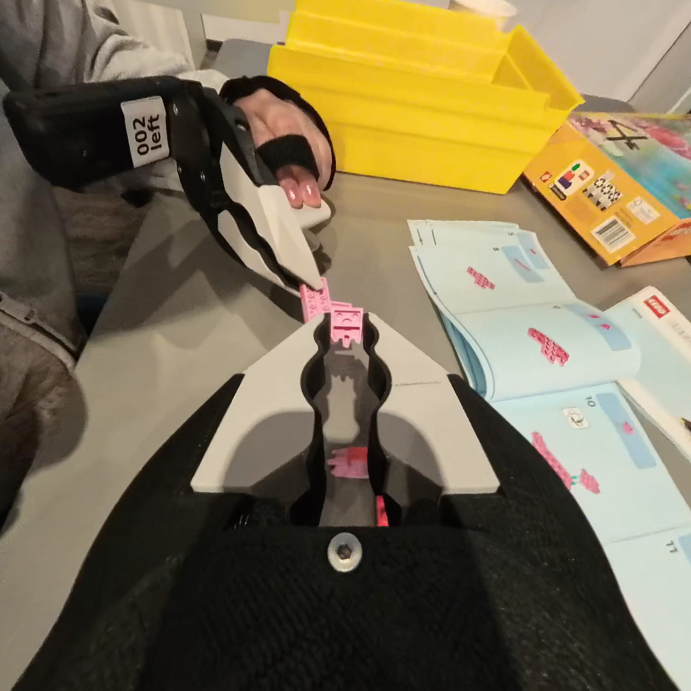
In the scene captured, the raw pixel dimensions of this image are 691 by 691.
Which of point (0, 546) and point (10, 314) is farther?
point (10, 314)

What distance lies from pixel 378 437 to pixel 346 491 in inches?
4.83

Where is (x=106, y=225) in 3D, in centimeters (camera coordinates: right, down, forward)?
(-92.8, -46.2, 117.6)

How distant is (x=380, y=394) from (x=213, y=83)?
0.323 metres

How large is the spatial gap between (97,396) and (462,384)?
0.214 metres

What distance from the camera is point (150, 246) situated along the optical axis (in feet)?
0.836

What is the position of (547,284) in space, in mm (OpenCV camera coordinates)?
(190, -57, 280)

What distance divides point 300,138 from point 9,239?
0.194 m

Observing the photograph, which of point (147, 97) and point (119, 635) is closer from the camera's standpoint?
point (119, 635)

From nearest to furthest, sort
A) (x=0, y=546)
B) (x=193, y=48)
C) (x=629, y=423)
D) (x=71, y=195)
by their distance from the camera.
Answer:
(x=0, y=546) → (x=629, y=423) → (x=71, y=195) → (x=193, y=48)

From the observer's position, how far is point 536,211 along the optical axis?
0.353m

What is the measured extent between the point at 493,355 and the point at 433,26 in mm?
437

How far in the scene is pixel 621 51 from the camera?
7.208ft

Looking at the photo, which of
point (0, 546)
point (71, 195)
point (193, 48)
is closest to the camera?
point (0, 546)

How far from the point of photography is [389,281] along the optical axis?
26.8 cm

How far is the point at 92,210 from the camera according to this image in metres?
1.206

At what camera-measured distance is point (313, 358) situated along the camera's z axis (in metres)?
0.102

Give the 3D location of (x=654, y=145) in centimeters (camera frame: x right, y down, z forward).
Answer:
(34.8, -22.4, 33.5)

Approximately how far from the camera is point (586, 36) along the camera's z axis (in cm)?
211.8

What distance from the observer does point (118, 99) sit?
0.176 m

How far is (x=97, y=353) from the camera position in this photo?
0.203 m

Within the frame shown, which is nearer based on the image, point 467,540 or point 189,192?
point 467,540

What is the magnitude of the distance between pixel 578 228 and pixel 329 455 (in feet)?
1.166
